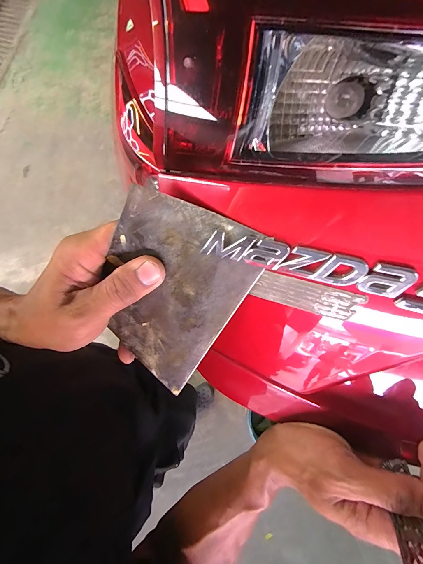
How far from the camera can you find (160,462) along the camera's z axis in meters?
0.495

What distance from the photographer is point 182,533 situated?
31.9 centimetres

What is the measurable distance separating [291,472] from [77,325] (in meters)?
0.204

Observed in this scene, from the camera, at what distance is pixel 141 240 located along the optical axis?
0.194m

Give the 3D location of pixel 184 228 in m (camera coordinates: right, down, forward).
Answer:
(-0.017, -0.035, 0.186)

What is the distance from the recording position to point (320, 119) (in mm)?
201

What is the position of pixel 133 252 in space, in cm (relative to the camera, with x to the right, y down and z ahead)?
(-5.4, -2.0, 19.8)

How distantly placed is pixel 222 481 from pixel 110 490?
0.788 ft

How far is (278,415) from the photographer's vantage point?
0.250m

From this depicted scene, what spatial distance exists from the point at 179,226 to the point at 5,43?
2835mm

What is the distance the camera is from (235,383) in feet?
0.822

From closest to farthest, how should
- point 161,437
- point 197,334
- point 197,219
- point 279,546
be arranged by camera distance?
point 197,219 < point 197,334 < point 161,437 < point 279,546

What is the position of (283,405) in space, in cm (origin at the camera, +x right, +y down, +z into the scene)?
(6.1, 10.5, 24.3)

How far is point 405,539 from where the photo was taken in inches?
7.27

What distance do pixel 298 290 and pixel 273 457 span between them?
0.547 ft

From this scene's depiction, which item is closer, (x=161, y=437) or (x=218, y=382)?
(x=218, y=382)

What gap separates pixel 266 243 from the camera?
0.562ft

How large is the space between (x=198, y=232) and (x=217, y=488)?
11.10 inches

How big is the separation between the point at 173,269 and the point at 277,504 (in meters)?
1.589

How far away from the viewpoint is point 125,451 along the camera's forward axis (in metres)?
0.463

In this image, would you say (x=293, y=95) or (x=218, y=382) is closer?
(x=293, y=95)

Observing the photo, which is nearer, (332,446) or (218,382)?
(332,446)

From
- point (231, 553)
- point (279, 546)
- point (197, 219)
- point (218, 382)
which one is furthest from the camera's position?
point (279, 546)
